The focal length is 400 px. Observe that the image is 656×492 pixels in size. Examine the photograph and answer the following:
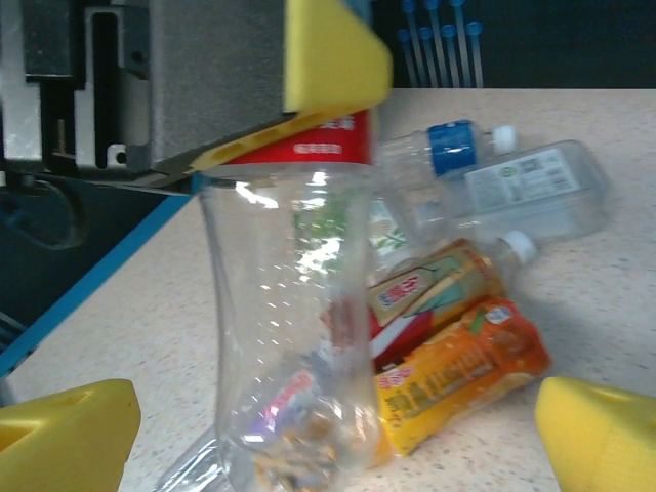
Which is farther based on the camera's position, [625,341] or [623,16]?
[623,16]

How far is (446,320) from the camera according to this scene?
30.7 centimetres

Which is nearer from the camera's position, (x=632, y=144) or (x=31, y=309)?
(x=632, y=144)

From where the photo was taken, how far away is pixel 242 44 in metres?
0.10

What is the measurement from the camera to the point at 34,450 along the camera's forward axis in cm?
6.2

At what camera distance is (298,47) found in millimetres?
95

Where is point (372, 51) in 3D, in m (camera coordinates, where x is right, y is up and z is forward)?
(0.012, 0.055, 0.111)

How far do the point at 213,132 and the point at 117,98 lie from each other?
0.03m

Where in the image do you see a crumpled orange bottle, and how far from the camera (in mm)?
(462, 373), 266 mm

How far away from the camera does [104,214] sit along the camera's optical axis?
26.55 inches

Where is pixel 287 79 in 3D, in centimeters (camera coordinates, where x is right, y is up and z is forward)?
(-1.0, 4.1, 9.6)

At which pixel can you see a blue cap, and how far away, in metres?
[452,148], 0.429 metres

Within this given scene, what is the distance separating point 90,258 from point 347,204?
2.254ft

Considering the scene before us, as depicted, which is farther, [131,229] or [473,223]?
[131,229]

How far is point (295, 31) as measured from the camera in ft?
0.31

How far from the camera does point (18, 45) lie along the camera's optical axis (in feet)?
0.32

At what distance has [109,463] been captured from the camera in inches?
3.23

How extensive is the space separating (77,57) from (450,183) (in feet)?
1.16
